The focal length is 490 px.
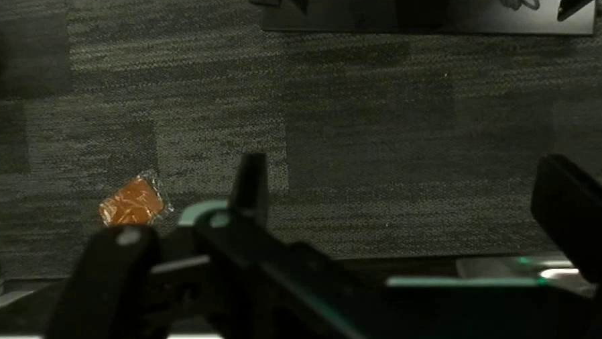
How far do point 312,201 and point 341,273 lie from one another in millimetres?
881

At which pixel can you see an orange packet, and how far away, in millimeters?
(131, 203), 1053 millimeters

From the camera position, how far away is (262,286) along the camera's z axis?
0.092 meters

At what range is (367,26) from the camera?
3.035ft

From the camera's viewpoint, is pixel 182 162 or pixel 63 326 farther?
pixel 182 162

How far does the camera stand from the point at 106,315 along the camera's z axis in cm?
8.5

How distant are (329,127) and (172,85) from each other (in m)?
0.345

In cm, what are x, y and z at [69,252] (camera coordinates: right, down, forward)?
(-50.3, 18.0, 109.2)

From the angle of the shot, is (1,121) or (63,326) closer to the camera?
(63,326)

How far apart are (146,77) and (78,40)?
0.186 metres

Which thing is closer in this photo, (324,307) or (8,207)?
(324,307)

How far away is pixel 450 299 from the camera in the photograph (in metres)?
0.092

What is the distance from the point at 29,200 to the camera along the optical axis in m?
1.113

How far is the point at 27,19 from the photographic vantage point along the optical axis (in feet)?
3.632

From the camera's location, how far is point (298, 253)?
0.095 metres

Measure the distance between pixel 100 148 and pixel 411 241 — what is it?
67.9 cm

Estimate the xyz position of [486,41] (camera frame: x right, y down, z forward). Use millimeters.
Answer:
(341, -236, 888)

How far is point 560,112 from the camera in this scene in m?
0.865
